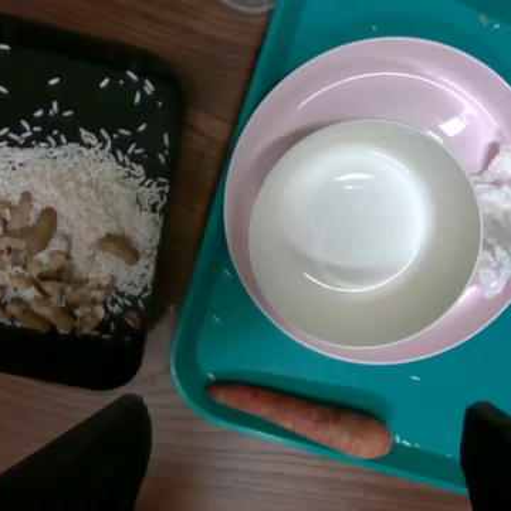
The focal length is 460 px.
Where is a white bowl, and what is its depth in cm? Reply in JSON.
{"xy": [368, 219], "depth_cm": 27.7}
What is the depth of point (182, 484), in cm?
32.8
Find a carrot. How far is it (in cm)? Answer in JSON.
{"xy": [339, 427], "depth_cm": 29.4}
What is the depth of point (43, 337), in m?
0.292
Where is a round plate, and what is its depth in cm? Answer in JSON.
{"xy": [406, 80], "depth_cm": 25.6}
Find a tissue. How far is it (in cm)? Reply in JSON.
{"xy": [500, 186], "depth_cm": 26.6}
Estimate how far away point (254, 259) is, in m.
0.262
